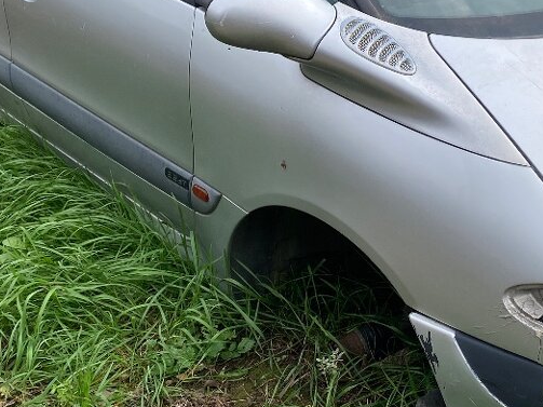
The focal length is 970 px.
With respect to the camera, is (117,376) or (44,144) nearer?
(117,376)

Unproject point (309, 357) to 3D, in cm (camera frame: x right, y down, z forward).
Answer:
(11, 44, 282)

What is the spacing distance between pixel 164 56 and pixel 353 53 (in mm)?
744

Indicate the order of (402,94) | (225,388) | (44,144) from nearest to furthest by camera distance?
(402,94) < (225,388) < (44,144)

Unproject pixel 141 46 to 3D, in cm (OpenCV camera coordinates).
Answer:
(-37, -45, 278)

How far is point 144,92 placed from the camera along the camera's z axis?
9.26 ft

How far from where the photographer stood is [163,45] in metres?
2.70

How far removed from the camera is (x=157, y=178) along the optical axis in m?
2.90

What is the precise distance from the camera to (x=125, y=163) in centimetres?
303

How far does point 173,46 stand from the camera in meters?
2.66

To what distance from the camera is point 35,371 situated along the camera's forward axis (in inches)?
112

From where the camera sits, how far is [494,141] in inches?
78.7

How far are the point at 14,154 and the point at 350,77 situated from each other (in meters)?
1.85

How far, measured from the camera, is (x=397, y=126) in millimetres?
2121

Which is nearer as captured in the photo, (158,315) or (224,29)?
(224,29)

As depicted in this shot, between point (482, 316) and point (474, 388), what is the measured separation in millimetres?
178

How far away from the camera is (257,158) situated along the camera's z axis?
96.5 inches

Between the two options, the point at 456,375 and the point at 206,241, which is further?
the point at 206,241

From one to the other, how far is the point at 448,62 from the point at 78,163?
1595 millimetres

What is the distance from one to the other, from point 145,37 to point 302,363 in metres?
1.03

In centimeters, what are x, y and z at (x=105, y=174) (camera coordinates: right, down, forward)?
(-53, -10, 319)

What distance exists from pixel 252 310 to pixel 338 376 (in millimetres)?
322

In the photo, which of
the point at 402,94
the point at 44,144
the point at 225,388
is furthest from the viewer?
the point at 44,144
